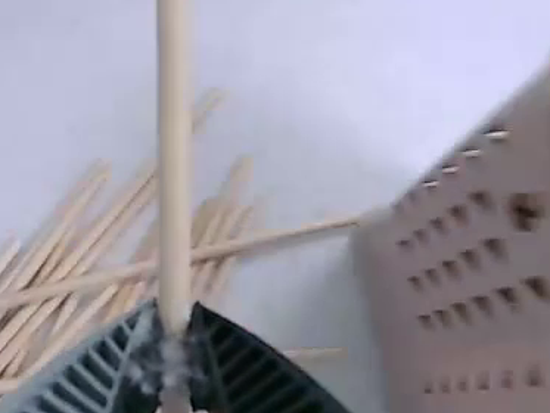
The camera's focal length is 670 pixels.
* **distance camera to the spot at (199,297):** 0.288 m
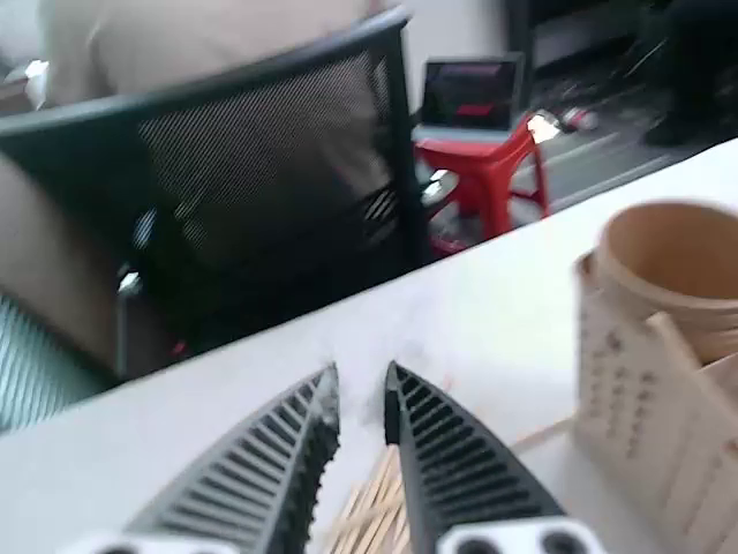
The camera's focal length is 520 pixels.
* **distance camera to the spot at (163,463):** 0.399 m
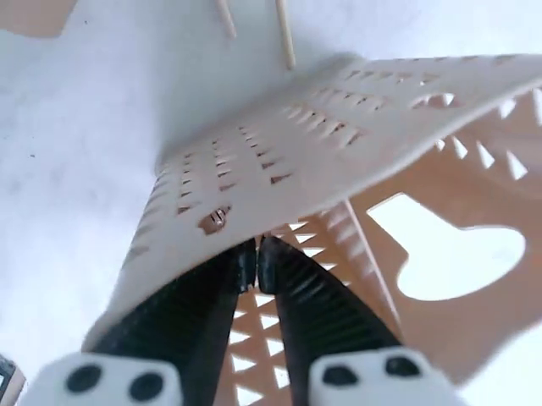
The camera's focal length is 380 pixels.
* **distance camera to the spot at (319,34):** 0.233 m
